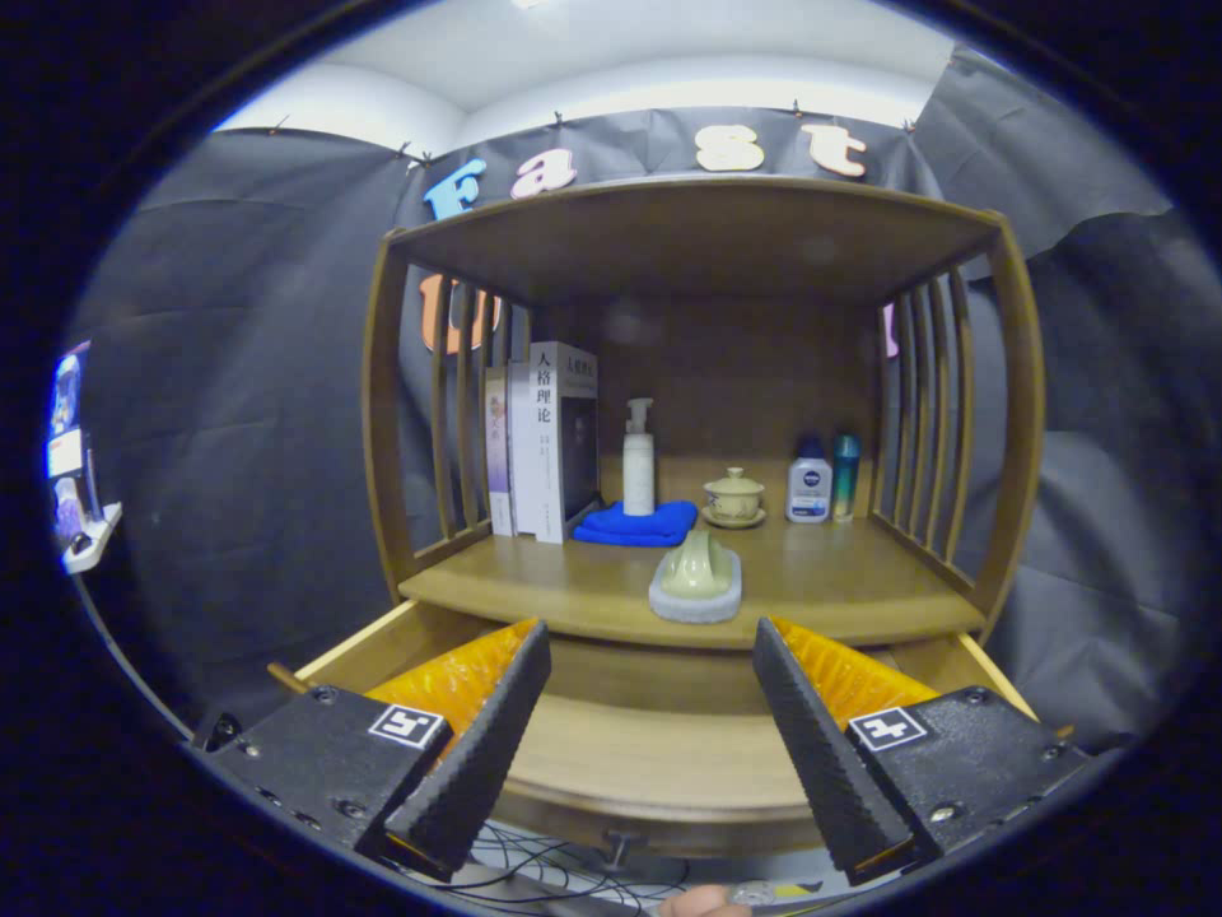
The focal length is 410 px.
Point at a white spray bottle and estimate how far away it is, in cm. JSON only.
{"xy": [635, 443], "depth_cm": 56.5}
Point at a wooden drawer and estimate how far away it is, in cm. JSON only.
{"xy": [653, 759], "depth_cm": 24.6}
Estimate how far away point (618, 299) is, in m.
0.540
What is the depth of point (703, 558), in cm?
31.2
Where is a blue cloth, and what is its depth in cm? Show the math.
Pixel: (658, 530)
Edges: (582, 523), (694, 523)
Size in pixels = 694 − 582 = 112 px
Actual size ≈ 13.7 cm
Depth = focal length × actual size / size in pixels = 410 × 13.7 / 112 = 50.2 cm
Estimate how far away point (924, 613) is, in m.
0.270
